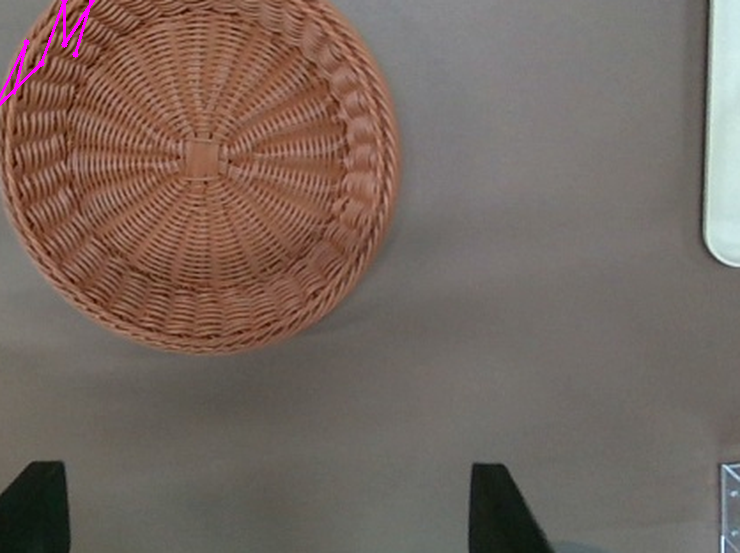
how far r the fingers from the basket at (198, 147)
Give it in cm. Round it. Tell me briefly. I estimate 41 centimetres.
